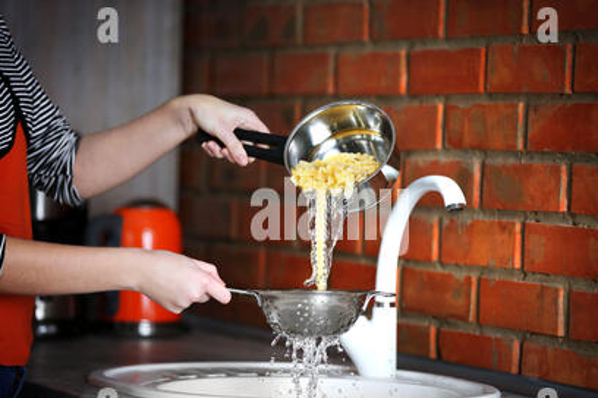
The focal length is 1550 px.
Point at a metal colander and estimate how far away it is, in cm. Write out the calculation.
Location: (312, 309)
Opposite edges: (229, 290), (395, 296)
Size in pixels = sqrt((395 - 229)^2 + (296 - 290)^2) = 166 px
Physical size: about 27.6 cm
Depth = focal length * physical size / size in pixels = 1550 * 27.6 / 166 = 257.7 cm
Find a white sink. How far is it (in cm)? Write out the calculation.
Location: (283, 387)
Opposite edges: (90, 378), (497, 395)
Size in pixels = sqrt((497 - 90)^2 + (395 - 378)^2) = 407 px
Physical size: about 72.4 cm
Depth = focal length * physical size / size in pixels = 1550 * 72.4 / 407 = 275.7 cm
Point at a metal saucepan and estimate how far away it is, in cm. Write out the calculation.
Location: (333, 141)
Opposite edges: (200, 130), (397, 152)
Size in pixels = sqrt((397 - 200)^2 + (152 - 130)^2) = 198 px
Physical size: about 34.7 cm
Depth = focal length * physical size / size in pixels = 1550 * 34.7 / 198 = 271.6 cm
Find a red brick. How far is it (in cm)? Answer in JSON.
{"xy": [569, 366], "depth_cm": 271.8}
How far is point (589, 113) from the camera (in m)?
2.674
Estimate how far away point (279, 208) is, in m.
3.345
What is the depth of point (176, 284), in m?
2.432
